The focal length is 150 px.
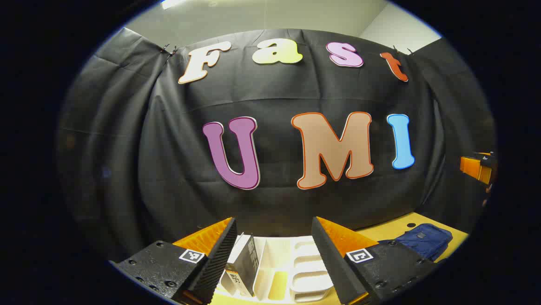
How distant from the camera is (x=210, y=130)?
1.884 feet

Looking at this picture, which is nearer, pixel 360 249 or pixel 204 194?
pixel 360 249

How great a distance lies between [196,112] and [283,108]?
385mm

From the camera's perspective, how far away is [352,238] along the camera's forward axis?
8.3 centimetres

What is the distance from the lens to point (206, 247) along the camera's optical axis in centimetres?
7.7

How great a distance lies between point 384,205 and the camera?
1.722ft

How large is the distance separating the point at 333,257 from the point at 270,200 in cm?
51.3

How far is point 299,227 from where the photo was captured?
1.851ft

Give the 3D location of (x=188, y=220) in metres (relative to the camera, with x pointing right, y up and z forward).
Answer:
(-0.377, -0.353, 0.539)

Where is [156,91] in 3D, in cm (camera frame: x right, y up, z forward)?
(-66.4, 40.1, 59.9)

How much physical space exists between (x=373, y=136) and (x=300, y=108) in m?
0.341

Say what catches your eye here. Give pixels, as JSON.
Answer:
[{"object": "black cloth wall", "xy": [117, 148]}]

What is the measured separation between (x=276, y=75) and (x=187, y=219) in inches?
32.44

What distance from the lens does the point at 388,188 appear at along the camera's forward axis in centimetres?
52.0

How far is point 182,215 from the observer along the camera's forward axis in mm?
527

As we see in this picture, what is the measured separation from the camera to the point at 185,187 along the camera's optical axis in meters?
0.574

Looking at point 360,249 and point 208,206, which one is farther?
point 208,206
